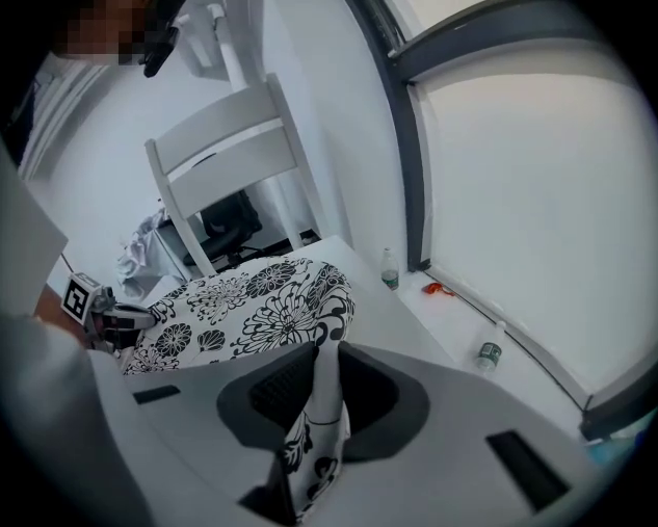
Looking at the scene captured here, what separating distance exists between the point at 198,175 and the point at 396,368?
0.461 m

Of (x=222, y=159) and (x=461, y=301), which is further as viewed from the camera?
(x=461, y=301)

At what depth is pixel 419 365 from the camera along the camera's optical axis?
2.59 inches

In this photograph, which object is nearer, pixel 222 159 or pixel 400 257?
pixel 222 159

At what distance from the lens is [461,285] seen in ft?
1.659

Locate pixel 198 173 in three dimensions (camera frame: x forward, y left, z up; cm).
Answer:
(26.3, 29.5, 20.5)

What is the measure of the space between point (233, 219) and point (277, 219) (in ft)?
1.329

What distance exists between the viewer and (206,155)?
25.5 cm

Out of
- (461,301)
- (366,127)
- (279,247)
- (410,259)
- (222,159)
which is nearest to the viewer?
(222,159)

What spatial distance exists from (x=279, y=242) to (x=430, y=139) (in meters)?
1.421

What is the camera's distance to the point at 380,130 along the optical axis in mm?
395

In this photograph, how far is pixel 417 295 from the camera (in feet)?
1.936

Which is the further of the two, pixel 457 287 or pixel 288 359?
pixel 457 287

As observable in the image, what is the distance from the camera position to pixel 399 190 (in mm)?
504

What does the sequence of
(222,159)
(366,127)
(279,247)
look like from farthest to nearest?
(279,247), (366,127), (222,159)

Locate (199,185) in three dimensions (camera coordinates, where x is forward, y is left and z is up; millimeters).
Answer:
(275, 296, 178)

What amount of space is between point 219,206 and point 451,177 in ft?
4.614

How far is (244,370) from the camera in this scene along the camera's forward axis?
61 mm

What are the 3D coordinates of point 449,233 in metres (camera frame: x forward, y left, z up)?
(0.480, -0.435, 0.109)

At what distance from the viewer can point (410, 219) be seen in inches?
21.65

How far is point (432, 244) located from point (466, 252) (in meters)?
0.163

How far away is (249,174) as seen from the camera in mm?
297

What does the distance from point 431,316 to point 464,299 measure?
0.519ft
